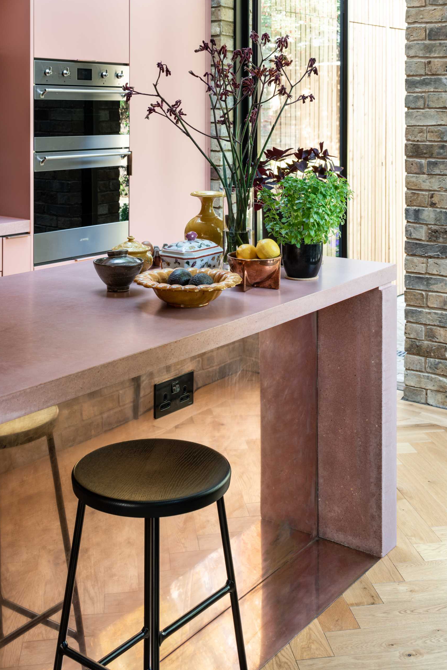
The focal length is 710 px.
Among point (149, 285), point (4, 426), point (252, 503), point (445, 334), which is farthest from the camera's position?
point (445, 334)

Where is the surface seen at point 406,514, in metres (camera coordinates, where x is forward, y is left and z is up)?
(2.89, -0.75, -0.73)

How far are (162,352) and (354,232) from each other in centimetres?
410

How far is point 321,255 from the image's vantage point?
7.18ft

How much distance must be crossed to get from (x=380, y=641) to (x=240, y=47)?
4046 millimetres

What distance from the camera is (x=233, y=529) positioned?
7.40 ft

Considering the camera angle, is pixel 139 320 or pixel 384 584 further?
pixel 384 584

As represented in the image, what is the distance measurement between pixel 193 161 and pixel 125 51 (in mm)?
865

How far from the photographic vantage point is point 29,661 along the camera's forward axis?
1.65m

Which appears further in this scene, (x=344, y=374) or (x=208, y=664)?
(x=344, y=374)

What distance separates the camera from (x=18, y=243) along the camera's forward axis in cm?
383

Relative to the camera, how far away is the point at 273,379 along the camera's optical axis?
2.41 meters

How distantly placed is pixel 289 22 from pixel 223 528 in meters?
3.97

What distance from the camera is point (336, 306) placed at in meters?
2.52

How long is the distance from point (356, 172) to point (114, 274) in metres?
3.83

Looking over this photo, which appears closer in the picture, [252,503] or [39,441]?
[39,441]

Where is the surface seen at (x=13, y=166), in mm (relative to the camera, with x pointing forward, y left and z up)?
(3916, 1159, 931)

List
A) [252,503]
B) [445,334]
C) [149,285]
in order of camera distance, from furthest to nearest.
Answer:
[445,334], [252,503], [149,285]

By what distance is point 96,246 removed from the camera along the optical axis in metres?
4.27

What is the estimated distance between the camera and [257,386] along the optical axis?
233 centimetres

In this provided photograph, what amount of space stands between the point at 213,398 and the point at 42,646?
31.6 inches

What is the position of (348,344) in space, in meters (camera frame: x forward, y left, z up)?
(2.51, -0.44, -0.03)

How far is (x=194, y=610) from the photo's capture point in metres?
1.57
